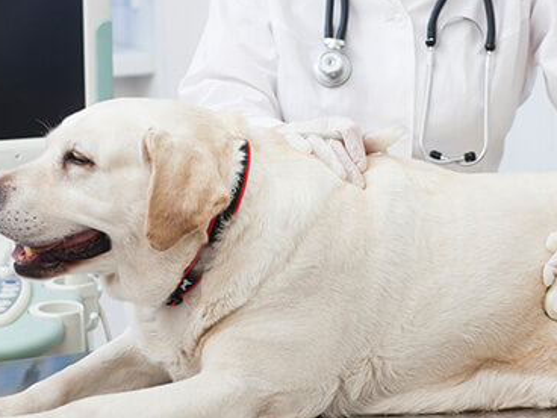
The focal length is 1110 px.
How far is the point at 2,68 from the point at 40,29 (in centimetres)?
9

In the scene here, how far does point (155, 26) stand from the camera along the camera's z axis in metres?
3.67

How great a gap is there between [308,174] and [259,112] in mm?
519

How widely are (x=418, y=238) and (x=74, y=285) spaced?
0.81 metres

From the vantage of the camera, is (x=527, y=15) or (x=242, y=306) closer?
(x=242, y=306)

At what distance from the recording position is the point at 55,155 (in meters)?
1.13

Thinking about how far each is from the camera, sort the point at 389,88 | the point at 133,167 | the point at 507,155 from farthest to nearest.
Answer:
1. the point at 507,155
2. the point at 389,88
3. the point at 133,167

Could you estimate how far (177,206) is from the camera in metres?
1.09

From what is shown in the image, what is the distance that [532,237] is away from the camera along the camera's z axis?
4.11 ft

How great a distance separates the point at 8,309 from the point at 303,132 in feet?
2.04

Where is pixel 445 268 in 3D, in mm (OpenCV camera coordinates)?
(183, 65, 1208)

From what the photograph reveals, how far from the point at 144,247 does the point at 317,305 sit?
0.19 meters

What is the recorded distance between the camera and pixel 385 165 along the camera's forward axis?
128cm

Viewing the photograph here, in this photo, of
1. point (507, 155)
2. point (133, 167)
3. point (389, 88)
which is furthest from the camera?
point (507, 155)

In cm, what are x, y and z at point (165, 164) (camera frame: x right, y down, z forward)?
(-11, -4, 109)

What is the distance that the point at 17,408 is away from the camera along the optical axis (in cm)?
121

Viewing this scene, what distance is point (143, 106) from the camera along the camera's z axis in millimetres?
1157

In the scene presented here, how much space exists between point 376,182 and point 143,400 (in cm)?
35

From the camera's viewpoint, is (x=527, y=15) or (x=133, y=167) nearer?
(x=133, y=167)

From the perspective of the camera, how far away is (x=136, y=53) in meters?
3.67

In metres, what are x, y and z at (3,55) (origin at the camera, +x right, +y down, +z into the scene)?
(-0.46, -0.26, 1.90)

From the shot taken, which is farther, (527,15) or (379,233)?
(527,15)

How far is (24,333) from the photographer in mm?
1631
